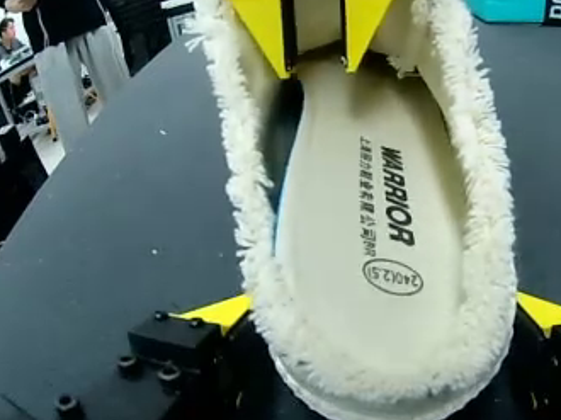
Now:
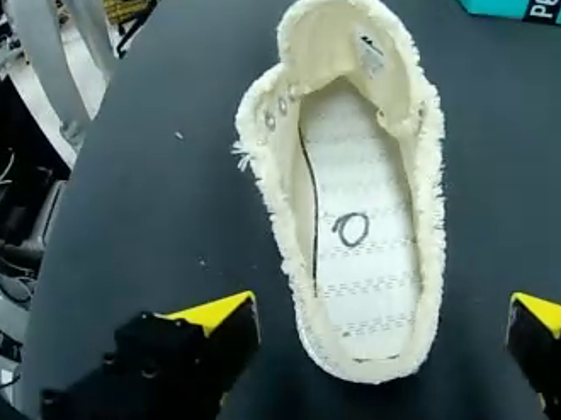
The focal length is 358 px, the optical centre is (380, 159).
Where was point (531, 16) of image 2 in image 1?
[551, 18]
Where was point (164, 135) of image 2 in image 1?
[149, 133]
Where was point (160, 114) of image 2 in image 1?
[150, 118]
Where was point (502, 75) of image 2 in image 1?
[532, 61]
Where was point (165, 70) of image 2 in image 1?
[164, 86]
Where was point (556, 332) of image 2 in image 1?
on the gripper
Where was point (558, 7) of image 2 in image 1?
out of view
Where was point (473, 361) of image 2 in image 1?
out of view
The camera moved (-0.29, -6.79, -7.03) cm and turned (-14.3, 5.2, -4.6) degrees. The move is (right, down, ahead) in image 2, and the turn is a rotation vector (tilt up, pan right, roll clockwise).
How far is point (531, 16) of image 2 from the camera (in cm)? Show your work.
Same point in image 1: (551, 18)
Lens distortion: too large to triangulate
Depth by eye ≈ 45.0 cm
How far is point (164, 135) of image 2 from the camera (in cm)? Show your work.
Same point in image 1: (149, 133)
Lens distortion: too large to triangulate
Depth by eye ≈ 27.2 cm
